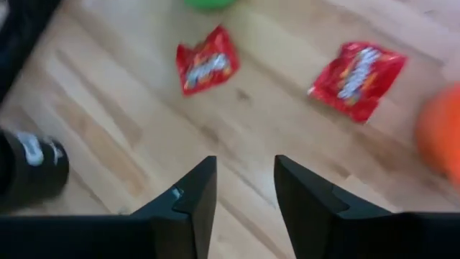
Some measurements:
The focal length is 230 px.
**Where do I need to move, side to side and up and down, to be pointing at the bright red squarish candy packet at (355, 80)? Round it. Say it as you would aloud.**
right by twelve centimetres; up by two centimetres

